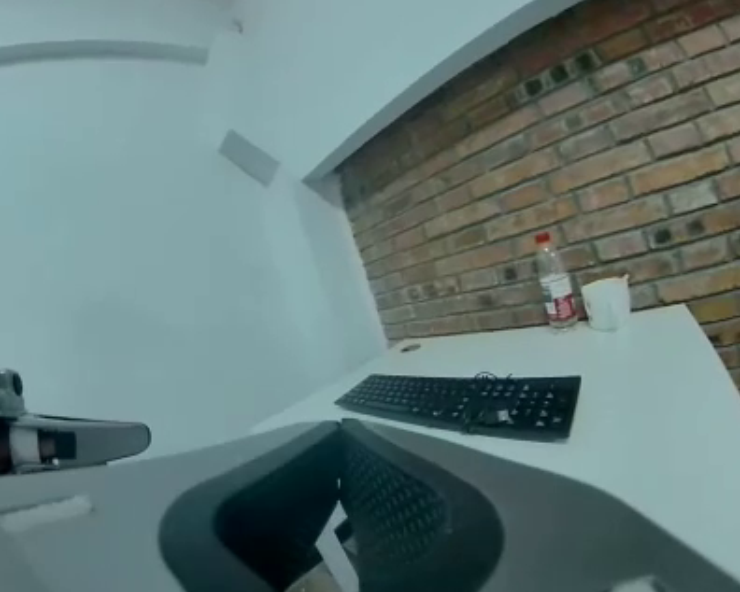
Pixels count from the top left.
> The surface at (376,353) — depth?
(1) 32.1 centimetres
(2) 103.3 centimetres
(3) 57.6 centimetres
(2) 103.3 centimetres
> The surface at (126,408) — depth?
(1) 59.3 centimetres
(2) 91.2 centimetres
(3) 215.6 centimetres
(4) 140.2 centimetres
(1) 59.3 centimetres
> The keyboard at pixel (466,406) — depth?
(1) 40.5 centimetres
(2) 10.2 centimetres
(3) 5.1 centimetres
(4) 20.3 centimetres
(1) 40.5 centimetres
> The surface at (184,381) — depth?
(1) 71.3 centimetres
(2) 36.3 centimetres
(1) 71.3 centimetres
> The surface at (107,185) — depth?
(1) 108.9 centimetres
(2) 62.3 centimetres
(2) 62.3 centimetres
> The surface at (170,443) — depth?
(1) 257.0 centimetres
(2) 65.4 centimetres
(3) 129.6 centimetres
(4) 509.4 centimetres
(2) 65.4 centimetres
